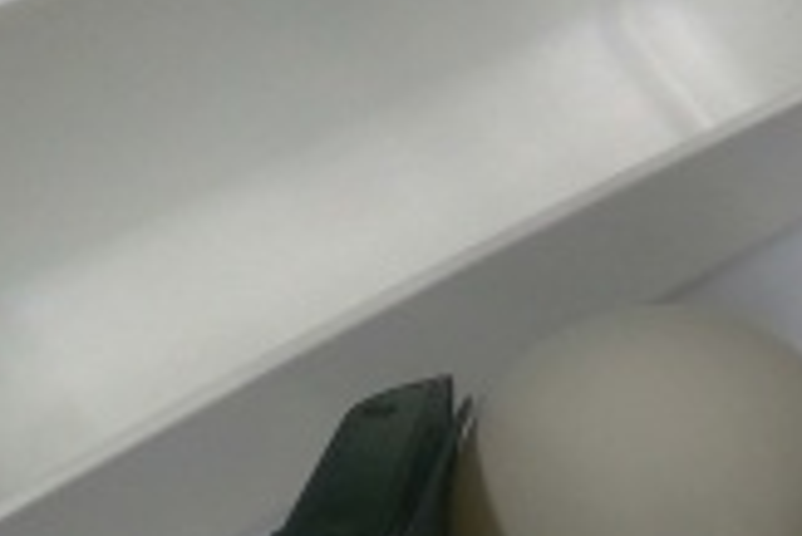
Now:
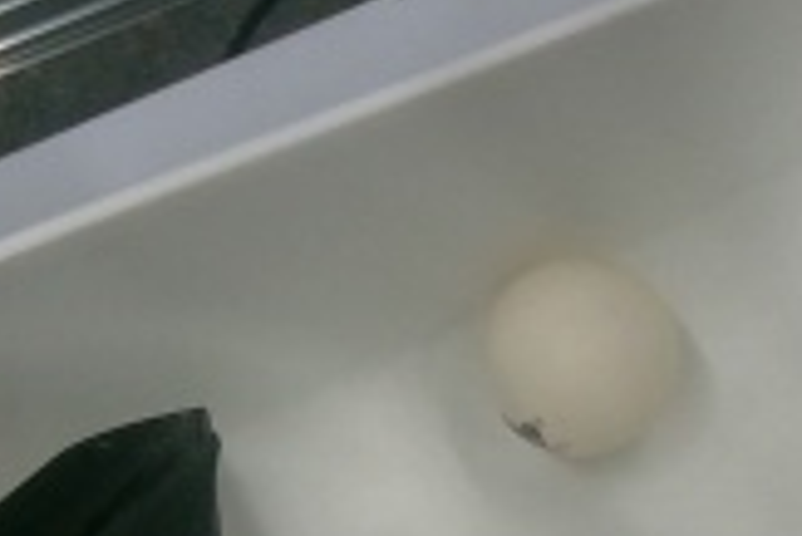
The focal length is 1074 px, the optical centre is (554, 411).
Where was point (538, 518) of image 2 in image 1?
[187, 387]
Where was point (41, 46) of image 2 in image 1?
out of view
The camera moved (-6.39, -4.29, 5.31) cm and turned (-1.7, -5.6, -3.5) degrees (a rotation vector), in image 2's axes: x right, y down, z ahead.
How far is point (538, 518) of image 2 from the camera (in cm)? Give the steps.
Match in image 1: (187, 387)
Lens distortion: small
With the camera's turn undone = (187, 387) rotated by (1.7, 5.6, 3.5) degrees = (303, 338)
Shift in x = 303 − 538 = -235 px
Pixels from centre = 303 − 554 = -251 px
Depth = (focal length × move right − pixels from centre × move ahead) / shift = (1074 × (-6.39) − (-251) × 5.31) / (-235) = (-6862.86 − (-1332.81)) / (-235) = -5530.05 / (-235) = 23.5 cm
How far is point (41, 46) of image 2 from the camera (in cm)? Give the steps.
Match in image 1: out of view, so can't triangulate
Estimated depth ≈ 101.3 cm
